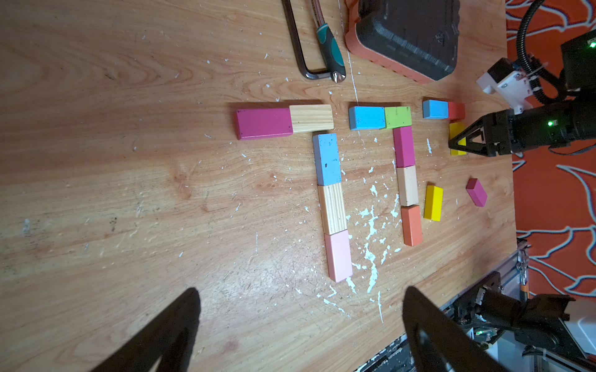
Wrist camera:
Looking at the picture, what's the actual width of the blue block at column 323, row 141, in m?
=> 0.032
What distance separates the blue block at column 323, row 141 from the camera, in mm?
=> 260
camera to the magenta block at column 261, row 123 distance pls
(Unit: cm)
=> 22.2
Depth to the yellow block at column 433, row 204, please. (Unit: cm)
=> 37.1
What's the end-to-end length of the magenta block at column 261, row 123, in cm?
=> 6.0
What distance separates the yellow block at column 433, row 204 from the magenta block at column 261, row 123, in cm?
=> 33.0
